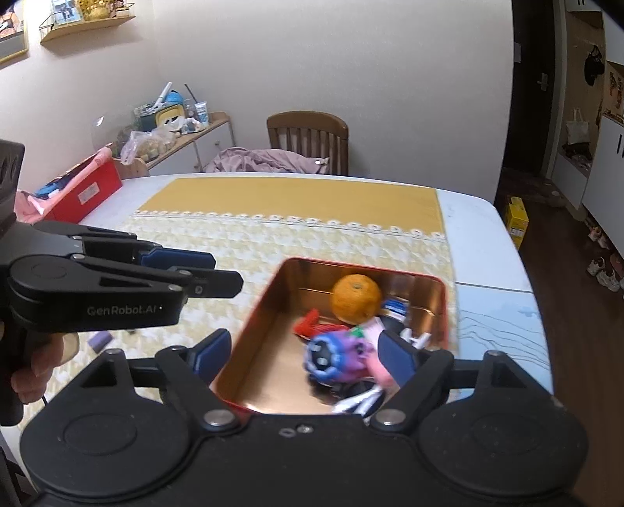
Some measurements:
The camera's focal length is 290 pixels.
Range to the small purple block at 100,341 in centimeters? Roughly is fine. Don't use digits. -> Thirty-two centimetres.
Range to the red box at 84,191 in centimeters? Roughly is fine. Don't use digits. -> Sixty-seven centimetres.
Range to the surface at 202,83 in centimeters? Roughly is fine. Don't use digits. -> One hundred sixteen centimetres.
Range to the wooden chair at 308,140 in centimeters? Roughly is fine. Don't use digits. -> One hundred twenty centimetres.
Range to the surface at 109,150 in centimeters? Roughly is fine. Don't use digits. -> Seventy-two centimetres.
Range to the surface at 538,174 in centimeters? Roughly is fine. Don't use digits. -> Two hundred eleven centimetres.
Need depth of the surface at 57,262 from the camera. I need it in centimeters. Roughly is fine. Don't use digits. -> Ten centimetres.
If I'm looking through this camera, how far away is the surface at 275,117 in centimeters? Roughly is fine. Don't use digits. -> One hundred eighteen centimetres.
